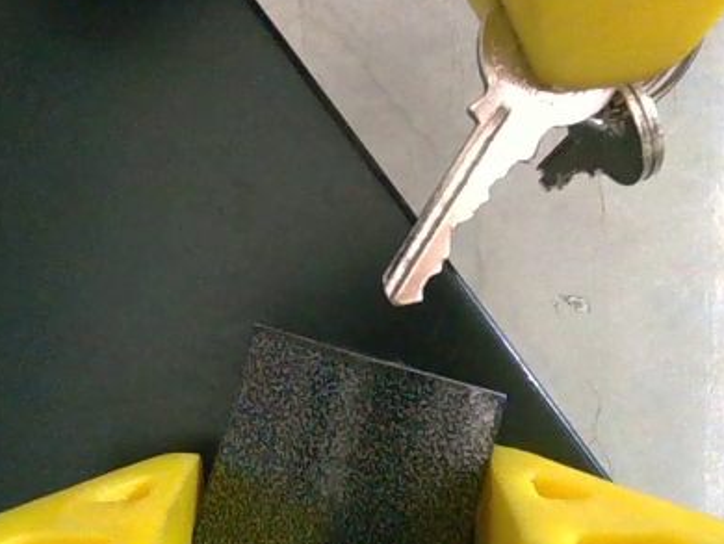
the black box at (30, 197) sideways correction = Left: 43 millimeters.
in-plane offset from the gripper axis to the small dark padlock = Right: 1 millimeter and up: 10 millimeters.
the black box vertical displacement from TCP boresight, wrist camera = Up: 31 millimeters.
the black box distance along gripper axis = 24 millimeters.
